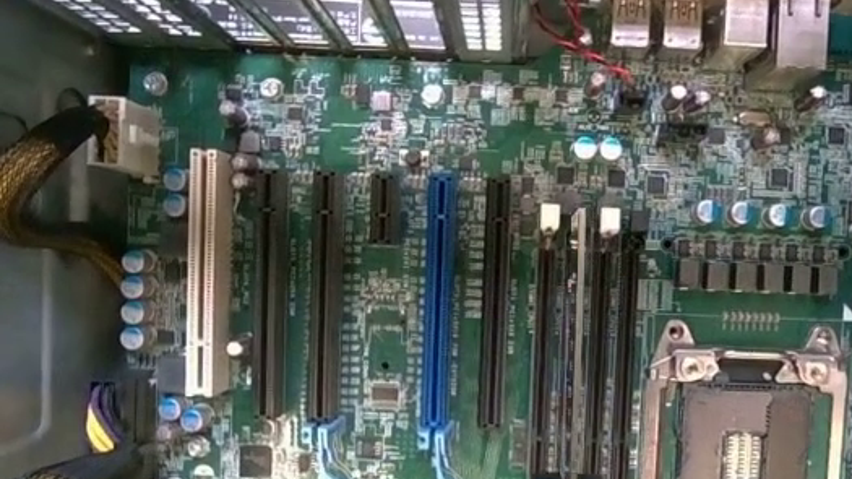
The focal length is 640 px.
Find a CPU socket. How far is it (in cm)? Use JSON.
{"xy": [745, 447], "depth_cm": 23.9}
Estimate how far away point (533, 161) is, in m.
0.234
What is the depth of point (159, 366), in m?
0.231
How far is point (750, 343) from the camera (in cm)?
23.9
